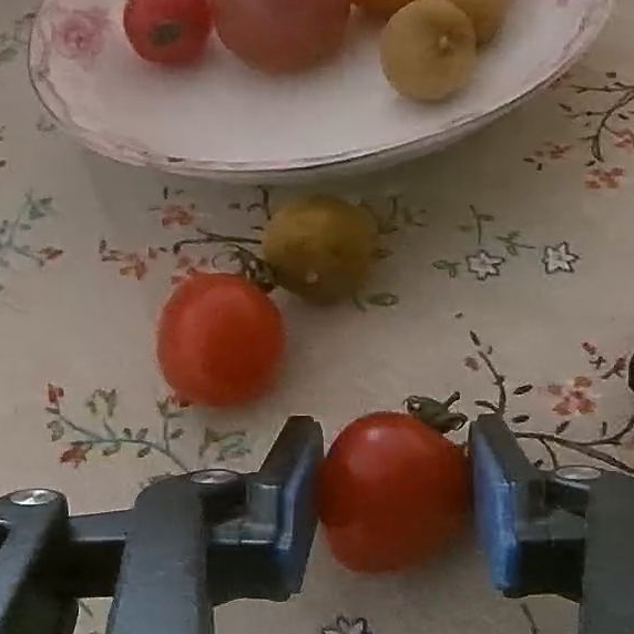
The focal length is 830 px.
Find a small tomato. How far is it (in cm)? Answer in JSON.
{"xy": [166, 14], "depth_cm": 24.2}
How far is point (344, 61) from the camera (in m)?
0.252
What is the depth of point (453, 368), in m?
0.186
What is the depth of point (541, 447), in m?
0.171
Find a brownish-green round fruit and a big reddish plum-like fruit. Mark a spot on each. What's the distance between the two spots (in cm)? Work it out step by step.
Brownish-green round fruit: at (319, 246), depth ≈ 18.8 cm
Big reddish plum-like fruit: at (282, 0), depth ≈ 23.1 cm
Offset in the image plane ≈ 7.3 cm
Depth offset = 23.1 − 18.8 = 4.3 cm
Distance = √(offset in the image plane² + depth offset²) = √(7.3² + 4.3²) = 8.5 cm
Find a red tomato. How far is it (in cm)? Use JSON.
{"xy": [390, 491], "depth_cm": 14.1}
